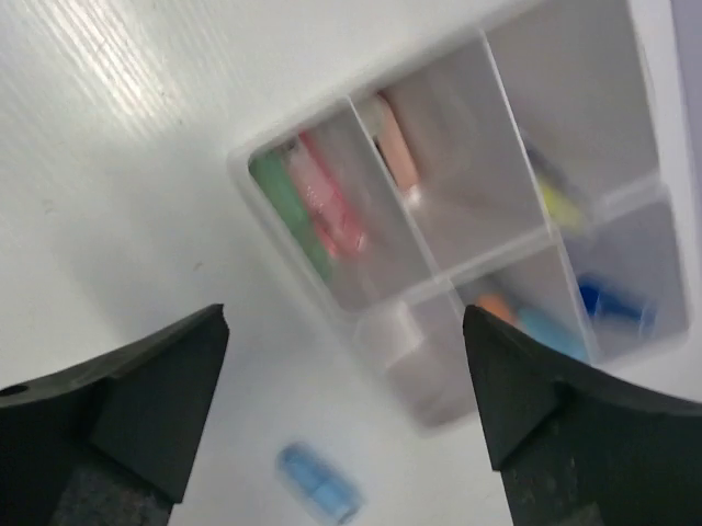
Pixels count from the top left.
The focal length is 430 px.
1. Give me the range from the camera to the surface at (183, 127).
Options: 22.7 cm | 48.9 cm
22.7 cm
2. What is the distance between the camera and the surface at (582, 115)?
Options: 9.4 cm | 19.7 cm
19.7 cm
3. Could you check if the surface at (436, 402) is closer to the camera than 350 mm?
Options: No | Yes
Yes
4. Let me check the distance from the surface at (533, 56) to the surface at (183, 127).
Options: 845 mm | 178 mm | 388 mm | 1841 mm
178 mm
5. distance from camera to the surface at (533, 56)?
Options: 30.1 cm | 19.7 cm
19.7 cm
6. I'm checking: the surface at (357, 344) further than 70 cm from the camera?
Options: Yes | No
No
